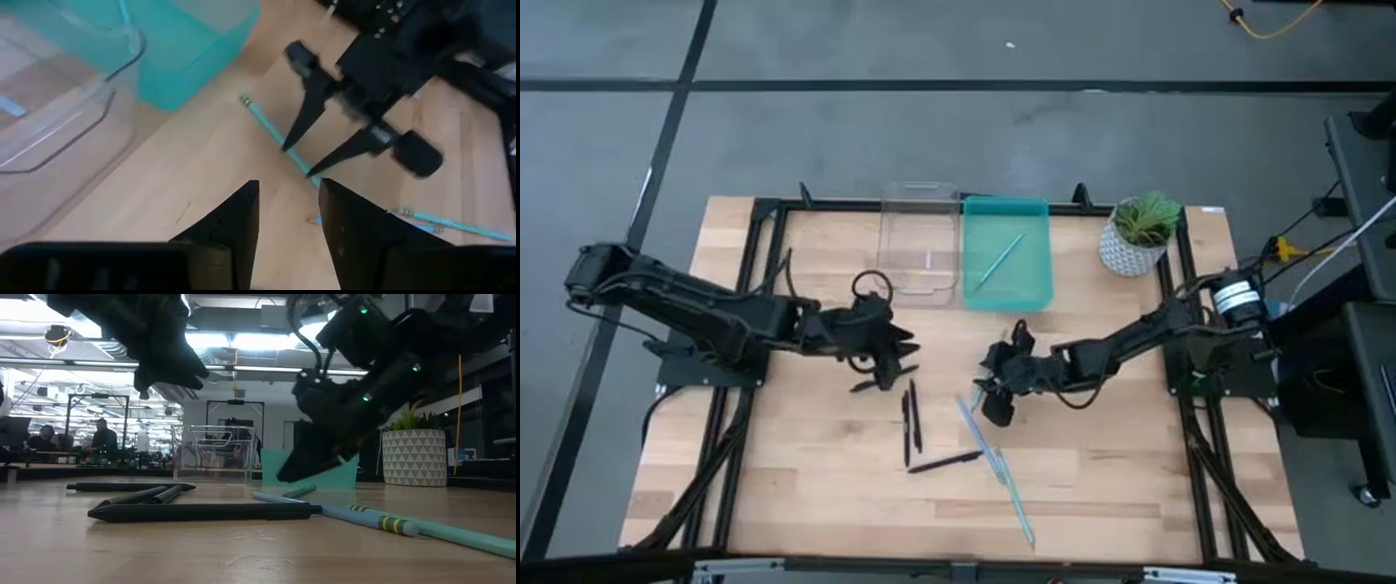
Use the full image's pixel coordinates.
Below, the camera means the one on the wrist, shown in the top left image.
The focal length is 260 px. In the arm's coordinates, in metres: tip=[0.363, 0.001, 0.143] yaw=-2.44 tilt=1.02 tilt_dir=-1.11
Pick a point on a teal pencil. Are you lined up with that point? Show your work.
Teal pencil: pixel (270, 127)
Spot straight below the gripper: (210, 266)
Gap right in the picture ≈ 0.055 m
Gap up in the picture ≈ 0.161 m
Picture right, in the arm's axes = (cos(yaw), sin(yaw)) = (cos(-2.44), sin(-2.44)) = (-0.764, -0.645)
Picture up, in the arm's axes = (-sin(yaw), cos(yaw)) = (0.645, -0.764)
Move = gap right · picture right + gap up · picture up = 0.055 · (-0.764, -0.645) + 0.161 · (0.645, -0.764) = (0.062, -0.158) m
Goal = tip + move = (0.363, 0.001) + (0.062, -0.158) = (0.425, -0.157) m
Distance to move = √(0.062² + (-0.158)²) = 0.170 m
Lined up (within 0.02 m)? 0.170 ≥ 0.02, so no
